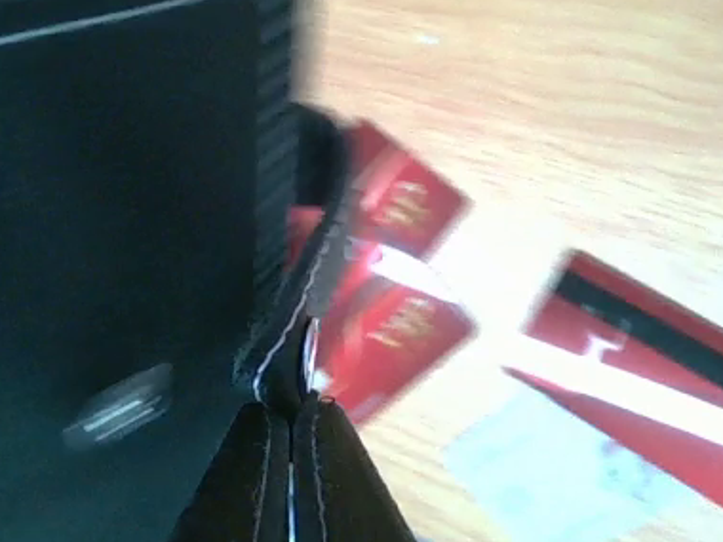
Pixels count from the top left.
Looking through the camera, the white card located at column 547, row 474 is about 0.277 m away.
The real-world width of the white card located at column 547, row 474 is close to 0.060 m.
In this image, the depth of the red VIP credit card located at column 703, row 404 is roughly 0.244 m.
